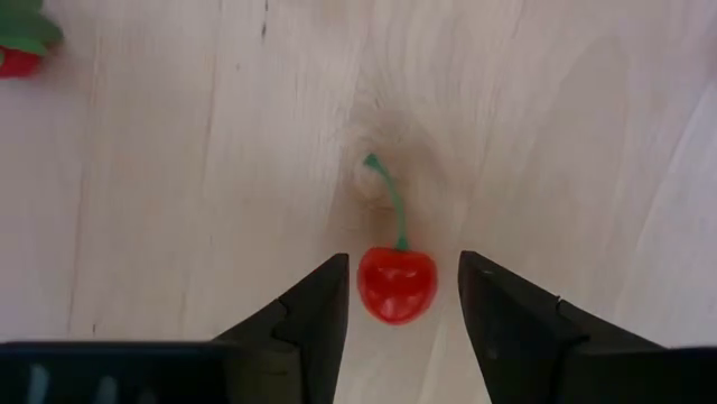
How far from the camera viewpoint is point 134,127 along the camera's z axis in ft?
0.410

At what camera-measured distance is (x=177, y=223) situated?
12.9cm

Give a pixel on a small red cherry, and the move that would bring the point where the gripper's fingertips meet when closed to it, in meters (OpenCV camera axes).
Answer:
(397, 285), offset (0.000, 0.004, -0.005)

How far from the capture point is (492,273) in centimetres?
8.7

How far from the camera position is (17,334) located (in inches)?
5.64

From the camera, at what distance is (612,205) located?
0.378 feet

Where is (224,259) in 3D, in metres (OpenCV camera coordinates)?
(-0.049, 0.019, 0.130)

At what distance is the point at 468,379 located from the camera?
0.425 ft

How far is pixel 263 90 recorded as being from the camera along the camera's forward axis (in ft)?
0.390

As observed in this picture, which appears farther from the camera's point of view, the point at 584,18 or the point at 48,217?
the point at 48,217

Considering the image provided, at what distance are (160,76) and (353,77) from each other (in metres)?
0.065

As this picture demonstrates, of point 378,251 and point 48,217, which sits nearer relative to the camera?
point 378,251

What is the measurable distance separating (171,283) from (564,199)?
5.50 inches

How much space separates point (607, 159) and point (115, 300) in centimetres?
18.0

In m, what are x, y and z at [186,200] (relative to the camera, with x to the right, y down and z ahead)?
(-0.062, -0.002, 0.128)

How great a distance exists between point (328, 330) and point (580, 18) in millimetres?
114

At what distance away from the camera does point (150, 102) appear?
0.123 m

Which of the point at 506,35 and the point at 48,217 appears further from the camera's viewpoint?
the point at 48,217
